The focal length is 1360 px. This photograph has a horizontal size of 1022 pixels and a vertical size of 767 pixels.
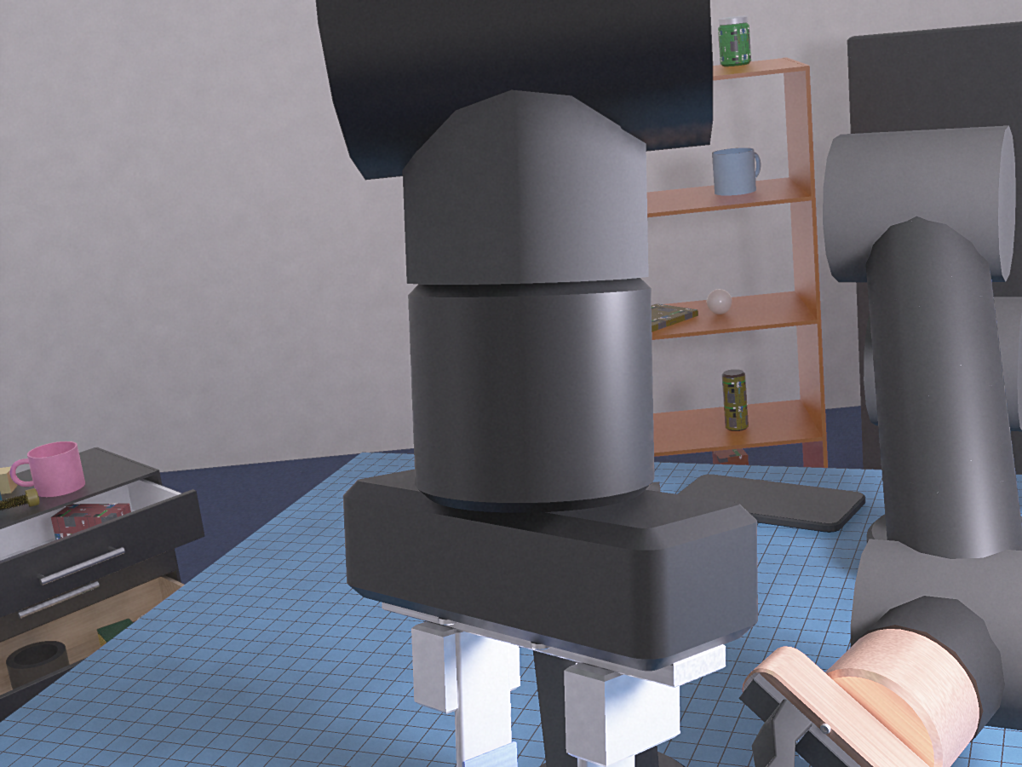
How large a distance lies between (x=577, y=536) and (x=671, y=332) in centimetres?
266.0

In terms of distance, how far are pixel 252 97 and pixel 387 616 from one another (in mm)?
2962

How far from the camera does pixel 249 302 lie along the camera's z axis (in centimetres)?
397.1

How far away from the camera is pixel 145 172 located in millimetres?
3868

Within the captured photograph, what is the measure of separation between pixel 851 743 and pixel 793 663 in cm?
4.6

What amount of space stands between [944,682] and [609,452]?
1.299 feet

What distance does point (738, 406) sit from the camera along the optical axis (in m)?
3.07

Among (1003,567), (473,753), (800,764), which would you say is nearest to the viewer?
(473,753)

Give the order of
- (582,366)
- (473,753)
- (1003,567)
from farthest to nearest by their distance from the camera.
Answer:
(1003,567)
(473,753)
(582,366)

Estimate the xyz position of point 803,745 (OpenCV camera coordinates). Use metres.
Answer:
(0.138, 0.171, 0.641)

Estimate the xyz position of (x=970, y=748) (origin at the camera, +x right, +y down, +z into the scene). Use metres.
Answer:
(0.276, 0.219, 0.816)

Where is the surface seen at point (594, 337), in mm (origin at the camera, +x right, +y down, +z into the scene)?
(20, -11, 323)

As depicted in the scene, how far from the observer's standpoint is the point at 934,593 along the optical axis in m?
0.71

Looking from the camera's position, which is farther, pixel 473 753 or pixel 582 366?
pixel 473 753

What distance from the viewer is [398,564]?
1.188ft

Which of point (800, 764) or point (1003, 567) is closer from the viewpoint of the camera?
point (1003, 567)

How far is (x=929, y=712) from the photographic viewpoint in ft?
2.09

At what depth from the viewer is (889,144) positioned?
845mm

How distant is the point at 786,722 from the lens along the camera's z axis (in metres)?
0.63

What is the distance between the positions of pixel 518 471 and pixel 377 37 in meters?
0.10

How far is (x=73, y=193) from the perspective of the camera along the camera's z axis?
12.764 ft

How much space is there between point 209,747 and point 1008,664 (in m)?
0.52

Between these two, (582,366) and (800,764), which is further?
(800,764)
